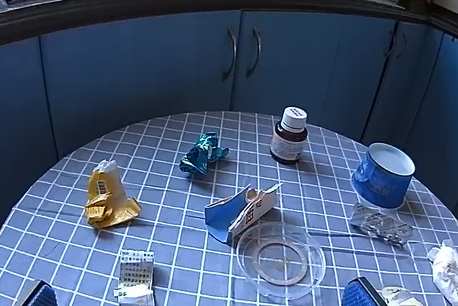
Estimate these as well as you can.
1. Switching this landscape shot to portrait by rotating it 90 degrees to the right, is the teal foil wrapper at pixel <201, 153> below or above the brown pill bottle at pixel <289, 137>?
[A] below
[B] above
[B]
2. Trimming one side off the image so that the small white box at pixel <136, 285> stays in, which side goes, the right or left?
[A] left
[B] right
[B]
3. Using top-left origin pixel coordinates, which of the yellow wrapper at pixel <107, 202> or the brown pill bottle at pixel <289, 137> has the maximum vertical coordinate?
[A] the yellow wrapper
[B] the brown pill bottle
[A]
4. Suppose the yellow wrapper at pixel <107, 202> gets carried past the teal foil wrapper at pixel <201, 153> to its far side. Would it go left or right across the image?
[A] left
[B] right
[B]
